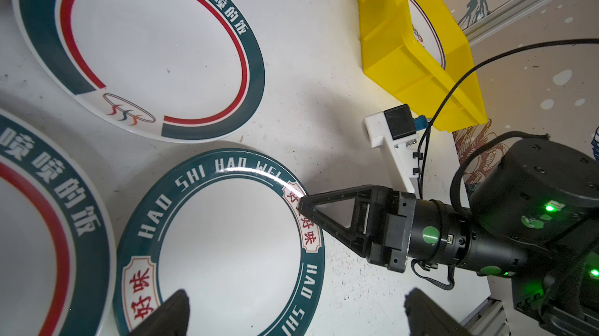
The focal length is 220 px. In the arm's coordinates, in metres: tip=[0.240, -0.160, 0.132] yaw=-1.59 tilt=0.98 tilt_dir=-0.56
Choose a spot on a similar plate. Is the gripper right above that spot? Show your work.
Similar plate: at (48, 271)
Going straight down, the gripper lands at: (204, 278)
Error right in the picture: about -0.091 m
Error up in the picture: about 0.009 m
Picture right, in the arm's axes = (cos(yaw), sin(yaw)) = (cos(-1.59), sin(-1.59)) = (-0.019, -1.000)
Picture up, in the arm's axes = (-sin(yaw), cos(yaw)) = (1.000, -0.019)
Move = error right * picture right + error up * picture up = -0.091 * (-0.019, -1.000) + 0.009 * (1.000, -0.019) = (0.011, 0.091) m
Target = tip + move = (0.240, -0.160) + (0.011, 0.091) = (0.251, -0.069) m
Distance to move = sqrt(0.011^2 + 0.091^2) = 0.092 m
Lined up (within 0.02 m)? 0.092 >= 0.02, so no
